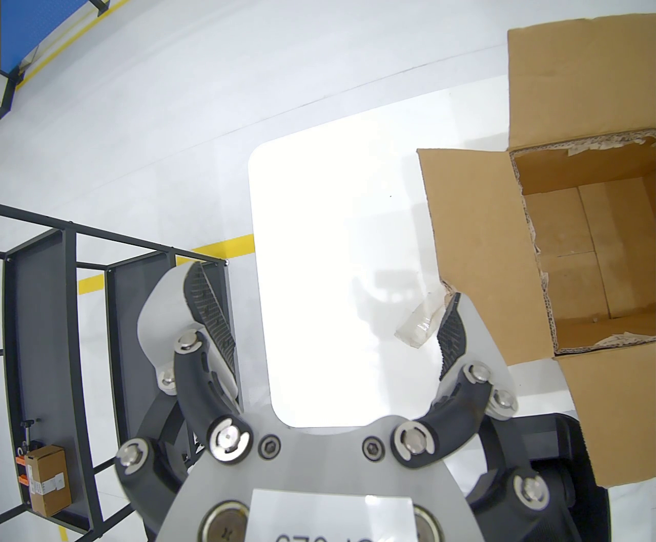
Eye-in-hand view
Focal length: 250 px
(1) Which one is more in the foreground, the surface at x=449, y=103 or the surface at x=537, y=431?
Solution: the surface at x=449, y=103
(2) Pick the nearer of the surface at x=123, y=51 and the surface at x=295, y=130.
Solution: the surface at x=295, y=130
(3) i need the depth for the surface at x=104, y=424
Solution: about 1.319 meters
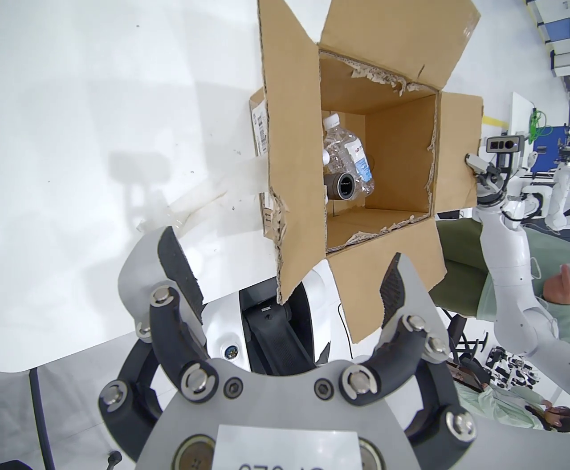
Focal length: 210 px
(4) Which one is more in the foreground, the surface at x=127, y=225 or the surface at x=463, y=334?
Solution: the surface at x=127, y=225
(5) Pick the nearer of the surface at x=337, y=330 and the surface at x=79, y=45.
Solution: the surface at x=79, y=45
(6) i need the depth for the surface at x=76, y=450
Solution: about 0.804 meters
